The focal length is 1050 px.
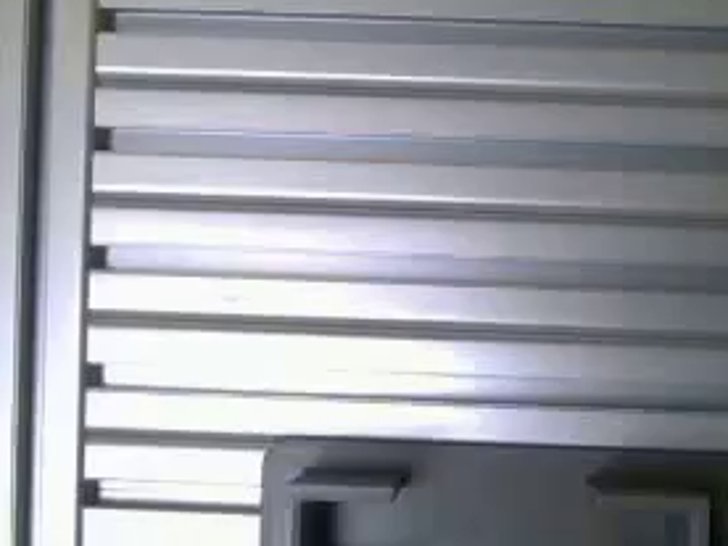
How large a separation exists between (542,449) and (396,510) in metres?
0.052

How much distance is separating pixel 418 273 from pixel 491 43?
0.080m

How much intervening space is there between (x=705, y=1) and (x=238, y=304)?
7.31 inches

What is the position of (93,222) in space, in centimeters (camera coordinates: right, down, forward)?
(-9.1, -1.6, 36.6)

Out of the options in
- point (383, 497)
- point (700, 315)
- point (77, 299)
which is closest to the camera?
point (383, 497)

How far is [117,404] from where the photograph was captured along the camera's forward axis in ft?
1.181

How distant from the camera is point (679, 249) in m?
0.344

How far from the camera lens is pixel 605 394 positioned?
343 mm

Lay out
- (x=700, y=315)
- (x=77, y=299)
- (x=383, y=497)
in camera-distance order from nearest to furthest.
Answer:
1. (x=383, y=497)
2. (x=700, y=315)
3. (x=77, y=299)

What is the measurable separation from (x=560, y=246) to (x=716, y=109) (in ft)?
0.226

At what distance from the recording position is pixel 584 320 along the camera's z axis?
0.345m

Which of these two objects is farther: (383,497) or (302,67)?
(302,67)

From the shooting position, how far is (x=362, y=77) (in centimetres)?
36.0

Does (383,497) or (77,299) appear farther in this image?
(77,299)

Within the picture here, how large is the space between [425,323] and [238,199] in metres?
0.076

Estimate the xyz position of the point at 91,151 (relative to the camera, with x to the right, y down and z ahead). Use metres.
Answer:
(-0.092, -0.040, 0.369)

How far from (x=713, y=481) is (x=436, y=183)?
135mm

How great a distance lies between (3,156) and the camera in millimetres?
368

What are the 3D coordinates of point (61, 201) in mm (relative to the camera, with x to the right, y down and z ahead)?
(-101, -23, 367)

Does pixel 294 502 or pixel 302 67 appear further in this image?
pixel 302 67

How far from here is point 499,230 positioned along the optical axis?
1.152 feet

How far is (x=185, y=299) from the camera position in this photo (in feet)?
1.182

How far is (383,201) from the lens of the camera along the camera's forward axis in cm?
35.7
